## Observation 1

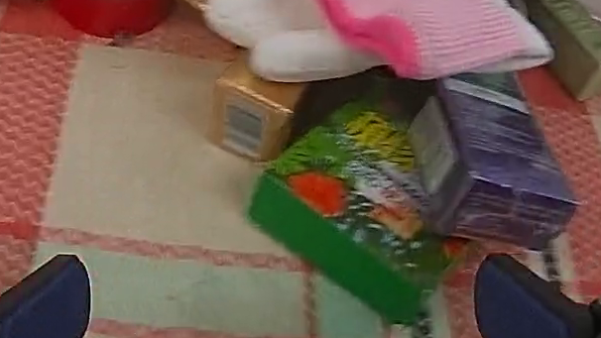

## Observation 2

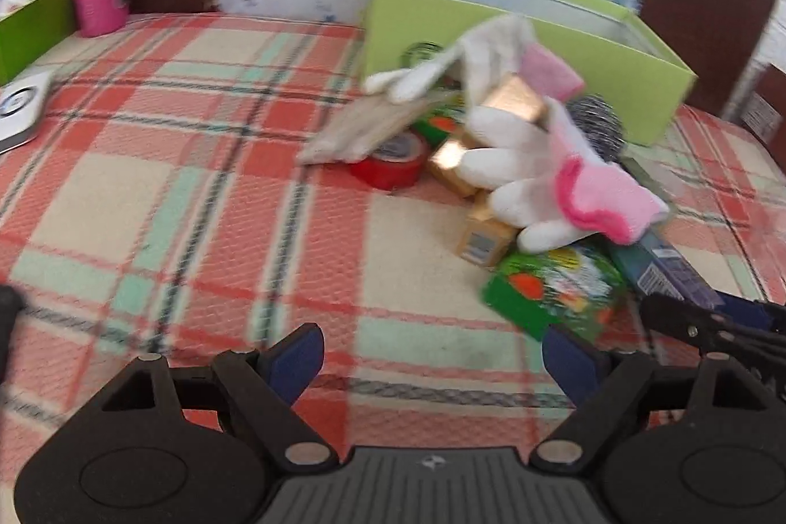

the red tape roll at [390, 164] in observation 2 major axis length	4.6 centimetres
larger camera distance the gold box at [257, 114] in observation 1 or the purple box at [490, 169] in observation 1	The gold box
